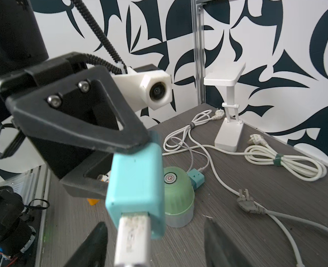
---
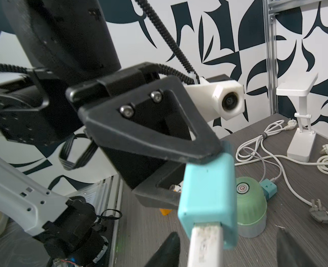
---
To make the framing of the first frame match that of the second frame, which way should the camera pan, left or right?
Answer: Left
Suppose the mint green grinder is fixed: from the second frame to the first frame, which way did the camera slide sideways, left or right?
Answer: Right
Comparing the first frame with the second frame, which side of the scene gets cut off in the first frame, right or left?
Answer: Left
